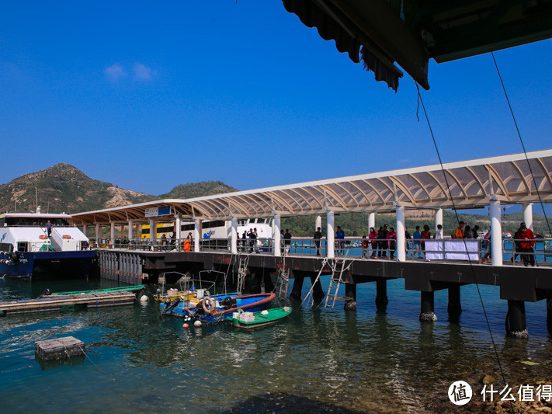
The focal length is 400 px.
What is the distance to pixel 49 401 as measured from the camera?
10.2m

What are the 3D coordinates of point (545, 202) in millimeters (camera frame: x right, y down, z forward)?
(10897, -183, 16203)

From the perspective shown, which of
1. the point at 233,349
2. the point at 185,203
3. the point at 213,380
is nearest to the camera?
the point at 213,380

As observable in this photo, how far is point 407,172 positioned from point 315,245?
330 inches

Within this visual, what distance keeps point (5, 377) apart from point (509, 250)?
61.3 feet

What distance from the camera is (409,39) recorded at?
3888 millimetres

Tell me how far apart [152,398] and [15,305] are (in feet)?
47.4

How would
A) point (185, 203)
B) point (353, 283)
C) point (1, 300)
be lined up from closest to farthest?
point (353, 283) → point (1, 300) → point (185, 203)

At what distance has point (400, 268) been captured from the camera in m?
17.8

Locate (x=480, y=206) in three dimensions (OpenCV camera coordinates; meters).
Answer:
(8.94, -0.03, 17.42)

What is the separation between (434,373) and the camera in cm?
1185

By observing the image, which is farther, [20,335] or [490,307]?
[490,307]

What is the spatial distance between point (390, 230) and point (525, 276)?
7.17 meters

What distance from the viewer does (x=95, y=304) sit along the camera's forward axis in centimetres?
2247

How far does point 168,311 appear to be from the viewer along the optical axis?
64.5ft

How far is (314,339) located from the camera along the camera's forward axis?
52.3ft

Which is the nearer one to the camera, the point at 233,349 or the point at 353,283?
the point at 233,349

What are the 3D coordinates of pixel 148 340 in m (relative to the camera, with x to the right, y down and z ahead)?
(-5.11, 5.37, 15.80)

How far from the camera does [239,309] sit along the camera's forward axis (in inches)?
746

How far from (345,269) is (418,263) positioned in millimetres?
3849

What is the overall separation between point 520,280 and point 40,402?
1571 cm

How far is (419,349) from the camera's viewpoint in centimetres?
1429

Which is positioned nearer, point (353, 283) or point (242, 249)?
point (353, 283)
